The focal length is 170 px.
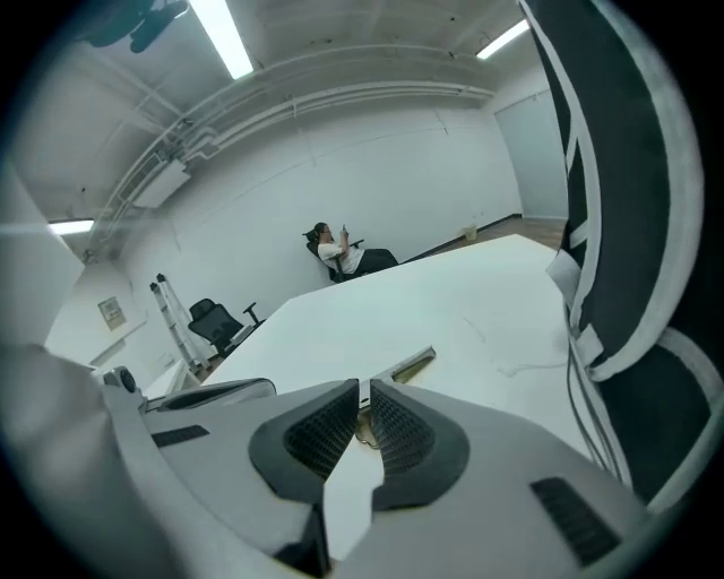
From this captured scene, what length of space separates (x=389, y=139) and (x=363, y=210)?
130.9 centimetres

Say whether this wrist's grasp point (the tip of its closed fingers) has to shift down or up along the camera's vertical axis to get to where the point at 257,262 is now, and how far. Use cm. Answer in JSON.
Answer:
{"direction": "up", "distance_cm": 50.7}

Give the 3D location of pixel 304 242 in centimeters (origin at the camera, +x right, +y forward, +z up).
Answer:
(-84.8, 240.8, 75.0)

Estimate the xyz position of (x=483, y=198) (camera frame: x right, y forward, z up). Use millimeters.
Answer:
(2483, 2788, 1934)

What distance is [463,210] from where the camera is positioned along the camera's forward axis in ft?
9.209

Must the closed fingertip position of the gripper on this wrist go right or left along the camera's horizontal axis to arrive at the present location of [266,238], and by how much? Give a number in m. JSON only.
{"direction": "left", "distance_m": 1.394}

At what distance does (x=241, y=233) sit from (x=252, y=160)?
1.109m

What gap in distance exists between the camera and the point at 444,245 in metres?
2.946

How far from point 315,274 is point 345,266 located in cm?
71.0

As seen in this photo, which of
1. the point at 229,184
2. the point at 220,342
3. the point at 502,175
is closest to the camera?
the point at 220,342

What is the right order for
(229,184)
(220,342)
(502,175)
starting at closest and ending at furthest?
1. (220,342)
2. (229,184)
3. (502,175)

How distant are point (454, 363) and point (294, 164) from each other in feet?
9.462

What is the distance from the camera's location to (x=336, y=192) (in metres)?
2.293

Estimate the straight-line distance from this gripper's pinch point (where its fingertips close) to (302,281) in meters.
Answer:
2.641

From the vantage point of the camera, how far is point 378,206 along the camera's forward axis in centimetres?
248.9

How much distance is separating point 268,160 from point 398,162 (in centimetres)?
199.0

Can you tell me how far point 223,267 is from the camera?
7.209ft

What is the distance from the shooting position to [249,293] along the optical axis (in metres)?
2.415

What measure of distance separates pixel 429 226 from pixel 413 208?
43.7cm

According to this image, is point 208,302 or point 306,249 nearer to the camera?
point 208,302

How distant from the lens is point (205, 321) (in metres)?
1.532

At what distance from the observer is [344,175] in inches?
88.00

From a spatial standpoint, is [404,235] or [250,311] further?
[404,235]

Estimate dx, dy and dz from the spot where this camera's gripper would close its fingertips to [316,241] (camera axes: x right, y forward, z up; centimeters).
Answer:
(-60.8, 208.9, 74.6)

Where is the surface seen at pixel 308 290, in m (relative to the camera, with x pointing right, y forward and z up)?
(-0.853, 2.638, 0.046)

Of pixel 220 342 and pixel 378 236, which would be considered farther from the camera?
pixel 378 236

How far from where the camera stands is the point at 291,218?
2259mm
